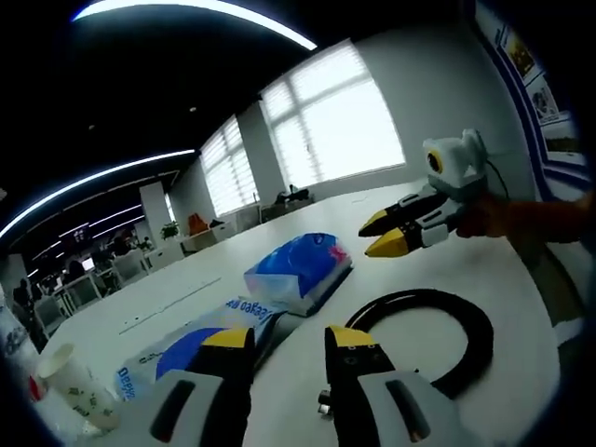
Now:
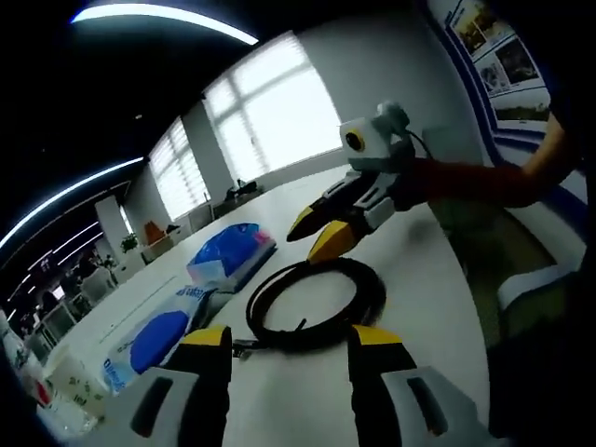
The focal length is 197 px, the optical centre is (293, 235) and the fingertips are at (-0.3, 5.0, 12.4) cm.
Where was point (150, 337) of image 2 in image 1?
[185, 354]
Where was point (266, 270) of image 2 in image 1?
[343, 294]
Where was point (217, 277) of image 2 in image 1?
[288, 297]
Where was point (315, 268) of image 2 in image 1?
[407, 302]
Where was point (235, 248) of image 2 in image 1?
[310, 262]
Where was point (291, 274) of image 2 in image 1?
[380, 305]
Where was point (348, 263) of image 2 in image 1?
[451, 299]
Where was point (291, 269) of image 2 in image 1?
[381, 299]
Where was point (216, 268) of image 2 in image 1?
[287, 285]
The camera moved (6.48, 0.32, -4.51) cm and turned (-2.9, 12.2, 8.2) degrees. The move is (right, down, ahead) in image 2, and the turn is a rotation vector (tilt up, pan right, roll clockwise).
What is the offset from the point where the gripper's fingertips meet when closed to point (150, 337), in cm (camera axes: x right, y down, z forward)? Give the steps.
Match in image 1: (185, 354)
Lens distortion: noticeable, but triangulation still works here
Without the rotation = (185, 354) rotated by (2.9, -12.2, -8.2) degrees = (148, 375)
Shift in y = 375 - 337 = 38 px
Pixels from centre = 375 - 235 = 140 px
Depth = (focal length · move down - pixels from centre · move ahead) / shift = (197 · 0.32 - 140 · (-4.51)) / 38 = (63.04 - (-631.4)) / 38 = 694.44 / 38 = 18.3 cm
Right of the camera ≈ -19.1 cm
Down from the camera ≈ 13.6 cm
Offset = (right, down, depth) - fingertips = (-19.1, 13.6, 18.3) - (-0.3, 5.0, 12.4) = (-18.8, 8.6, 5.9) cm
Would closing now pinch that exact spot? no
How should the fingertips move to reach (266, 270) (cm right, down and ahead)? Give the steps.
Match in image 1: (343, 294)
Lens distortion: too large to triangulate
Estimated depth ≈ 30.2 cm
Right of the camera = (x - centre x) · depth / focal length = (266 - 293) · 30.2 / 197 = -4.1 cm
Down from the camera = (y - centre y) · depth / focal length = (270 - 235) · 30.2 / 197 = 5.4 cm
Offset = (right, down, depth) - fingertips = (-4.1, 5.4, 30.2) - (-0.3, 5.0, 12.4) = (-3.8, 0.4, 17.8) cm
Would closing now pinch that exact spot? no
